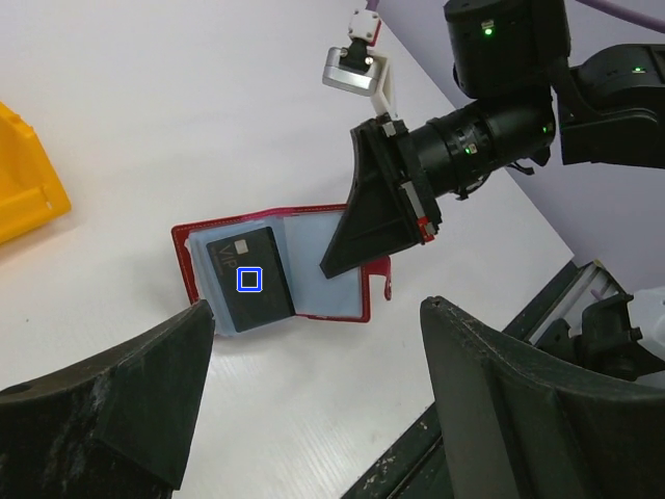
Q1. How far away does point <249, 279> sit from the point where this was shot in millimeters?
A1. 335 millimeters, roughly.

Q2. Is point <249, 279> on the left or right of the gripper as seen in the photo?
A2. Looks like left.

